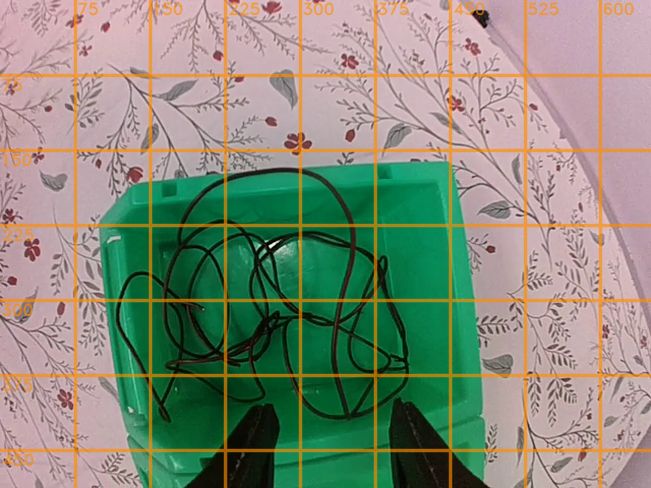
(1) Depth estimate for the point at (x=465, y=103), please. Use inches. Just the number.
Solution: 9.9
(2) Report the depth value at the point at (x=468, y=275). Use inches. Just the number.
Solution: 5.7
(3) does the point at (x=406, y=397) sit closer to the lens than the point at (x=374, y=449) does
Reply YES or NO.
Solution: NO
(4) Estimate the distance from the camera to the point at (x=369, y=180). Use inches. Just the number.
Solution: 5.6
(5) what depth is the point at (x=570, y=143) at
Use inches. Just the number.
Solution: 10.9
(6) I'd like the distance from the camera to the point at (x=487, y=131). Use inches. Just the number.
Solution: 9.9
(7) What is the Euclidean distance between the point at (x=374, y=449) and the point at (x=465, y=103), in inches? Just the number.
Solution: 9.9
